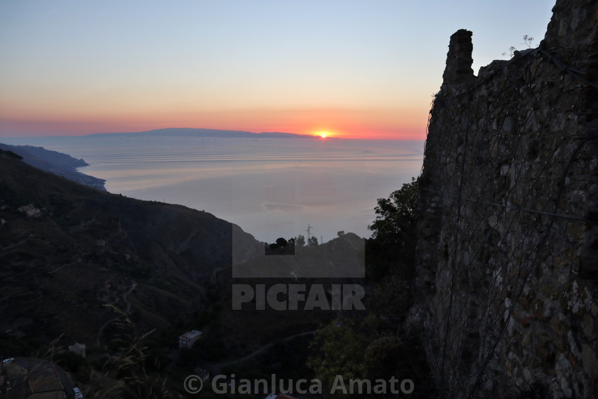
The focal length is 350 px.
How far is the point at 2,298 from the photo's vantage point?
20.7 metres

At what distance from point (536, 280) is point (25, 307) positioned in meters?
25.6

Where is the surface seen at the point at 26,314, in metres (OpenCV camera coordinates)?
(-15.25, 6.45, 19.78)

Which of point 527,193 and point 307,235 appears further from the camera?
point 307,235

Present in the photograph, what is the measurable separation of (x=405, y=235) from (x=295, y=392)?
6.89 meters

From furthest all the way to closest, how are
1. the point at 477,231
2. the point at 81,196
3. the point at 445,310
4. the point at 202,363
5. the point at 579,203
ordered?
the point at 81,196, the point at 202,363, the point at 445,310, the point at 477,231, the point at 579,203

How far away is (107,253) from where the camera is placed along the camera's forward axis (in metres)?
31.2

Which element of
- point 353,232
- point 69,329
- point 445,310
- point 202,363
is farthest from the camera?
point 353,232

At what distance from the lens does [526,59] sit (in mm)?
2488

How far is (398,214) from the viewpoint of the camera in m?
9.00

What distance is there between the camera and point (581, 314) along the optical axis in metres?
1.80

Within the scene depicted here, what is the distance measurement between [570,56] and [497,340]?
2007 millimetres

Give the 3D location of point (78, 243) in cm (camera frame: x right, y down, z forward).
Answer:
(-1844, 370, 2953)

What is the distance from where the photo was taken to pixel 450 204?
4.19 meters

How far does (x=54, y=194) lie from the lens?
3528cm

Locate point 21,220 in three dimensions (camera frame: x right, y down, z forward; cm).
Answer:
(-2227, 167, 2839)

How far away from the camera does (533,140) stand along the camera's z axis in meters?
2.39

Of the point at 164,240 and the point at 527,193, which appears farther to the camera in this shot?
the point at 164,240

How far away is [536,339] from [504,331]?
0.45 meters

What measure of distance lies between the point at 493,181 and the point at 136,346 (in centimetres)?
309

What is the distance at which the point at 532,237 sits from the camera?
236 cm

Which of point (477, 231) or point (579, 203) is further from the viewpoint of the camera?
point (477, 231)

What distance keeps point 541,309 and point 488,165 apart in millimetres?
1339
